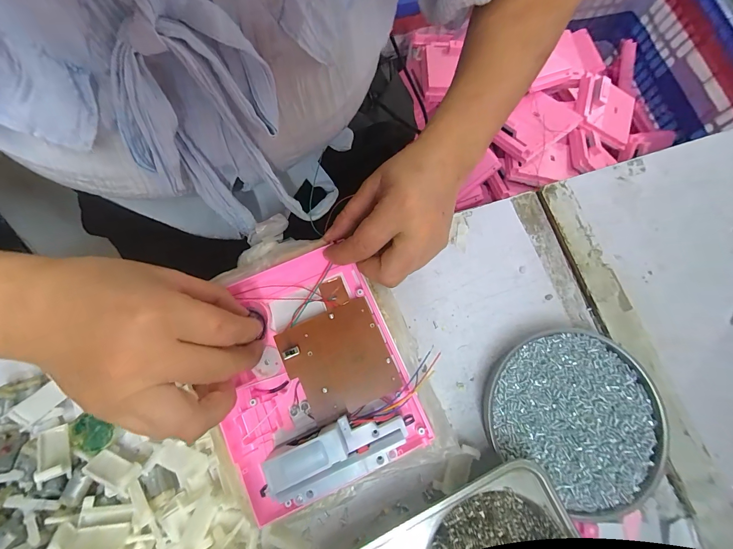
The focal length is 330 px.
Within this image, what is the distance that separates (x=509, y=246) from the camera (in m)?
0.31

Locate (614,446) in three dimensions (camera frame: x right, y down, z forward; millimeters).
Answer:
(191, 133, 254)

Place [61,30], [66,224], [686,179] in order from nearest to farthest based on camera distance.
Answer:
1. [61,30]
2. [686,179]
3. [66,224]

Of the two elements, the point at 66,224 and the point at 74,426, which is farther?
the point at 66,224

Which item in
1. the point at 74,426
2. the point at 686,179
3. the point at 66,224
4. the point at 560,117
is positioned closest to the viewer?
the point at 74,426

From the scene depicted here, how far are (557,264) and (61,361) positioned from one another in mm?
366

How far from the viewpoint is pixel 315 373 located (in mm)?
243

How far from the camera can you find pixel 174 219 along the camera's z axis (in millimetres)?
307

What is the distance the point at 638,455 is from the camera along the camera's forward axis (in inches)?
9.94

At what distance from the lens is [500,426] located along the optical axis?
261 mm

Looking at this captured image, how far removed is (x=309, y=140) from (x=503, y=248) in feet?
0.65

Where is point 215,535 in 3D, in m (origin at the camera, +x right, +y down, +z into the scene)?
(-0.112, 0.194, 0.246)

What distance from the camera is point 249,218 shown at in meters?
0.29

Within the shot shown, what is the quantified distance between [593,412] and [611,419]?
0.043ft

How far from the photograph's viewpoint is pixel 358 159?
41.3 centimetres

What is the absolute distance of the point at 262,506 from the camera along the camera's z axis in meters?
0.22

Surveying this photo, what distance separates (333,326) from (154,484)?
178mm

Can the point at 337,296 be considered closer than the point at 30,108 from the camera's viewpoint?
No

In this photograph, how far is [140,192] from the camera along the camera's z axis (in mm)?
234

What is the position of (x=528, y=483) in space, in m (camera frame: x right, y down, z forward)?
(0.113, 0.146, 0.230)

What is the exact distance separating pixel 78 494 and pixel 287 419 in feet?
0.53

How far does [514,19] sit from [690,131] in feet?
2.86

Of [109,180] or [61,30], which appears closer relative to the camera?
[61,30]
